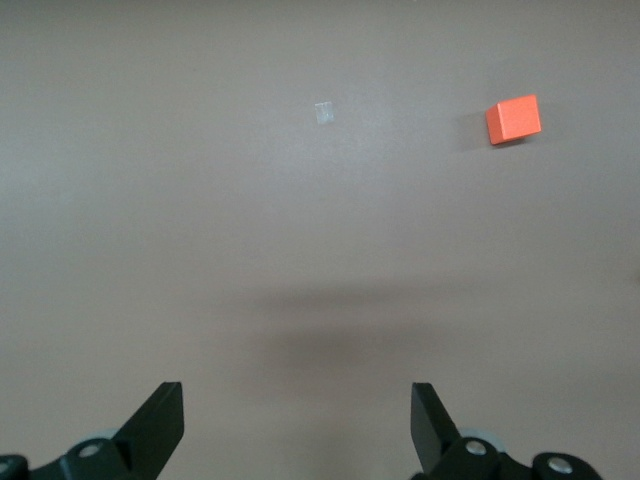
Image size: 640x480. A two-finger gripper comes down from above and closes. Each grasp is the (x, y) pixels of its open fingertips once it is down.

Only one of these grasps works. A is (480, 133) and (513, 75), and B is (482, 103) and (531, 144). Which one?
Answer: B

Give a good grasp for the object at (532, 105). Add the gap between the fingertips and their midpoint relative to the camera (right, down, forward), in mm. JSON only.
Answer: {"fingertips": [[493, 151], [523, 92]], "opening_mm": 88, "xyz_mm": [255, -168, 530]}

